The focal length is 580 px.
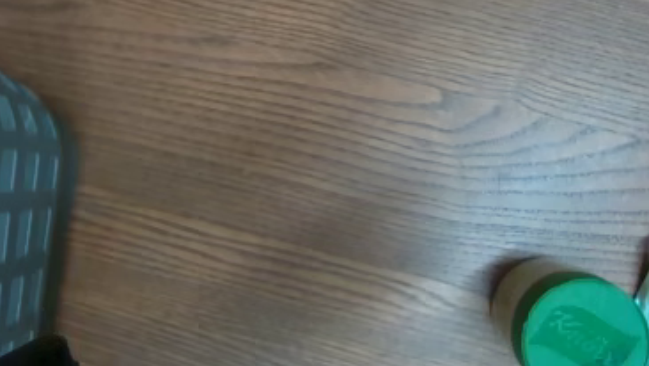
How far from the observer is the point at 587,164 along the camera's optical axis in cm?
36.5

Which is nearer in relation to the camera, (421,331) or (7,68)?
(421,331)

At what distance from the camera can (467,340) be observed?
37.2cm

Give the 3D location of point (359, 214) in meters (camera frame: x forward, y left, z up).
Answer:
(0.381, -0.024, -0.020)

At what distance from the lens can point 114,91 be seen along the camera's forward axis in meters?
0.402

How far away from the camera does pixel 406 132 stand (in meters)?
0.379

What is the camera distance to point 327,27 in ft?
1.267

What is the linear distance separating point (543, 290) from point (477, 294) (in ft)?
0.268

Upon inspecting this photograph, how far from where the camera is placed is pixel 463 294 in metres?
0.372

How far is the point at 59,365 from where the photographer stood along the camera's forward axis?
95mm

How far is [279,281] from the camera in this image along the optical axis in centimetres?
38.6

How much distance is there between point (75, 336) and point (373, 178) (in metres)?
0.226

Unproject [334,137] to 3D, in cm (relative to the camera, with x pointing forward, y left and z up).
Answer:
(38.4, -0.7, 3.0)

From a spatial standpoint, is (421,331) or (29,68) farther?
(29,68)

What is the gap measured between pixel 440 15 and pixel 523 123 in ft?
0.298

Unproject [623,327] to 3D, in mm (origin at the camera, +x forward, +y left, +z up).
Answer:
(281, -152, -73)

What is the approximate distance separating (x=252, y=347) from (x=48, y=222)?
14.9 centimetres

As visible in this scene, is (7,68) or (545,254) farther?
(7,68)

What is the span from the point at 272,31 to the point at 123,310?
0.212 m

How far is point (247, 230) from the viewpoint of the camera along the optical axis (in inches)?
15.34

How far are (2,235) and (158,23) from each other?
6.72 inches
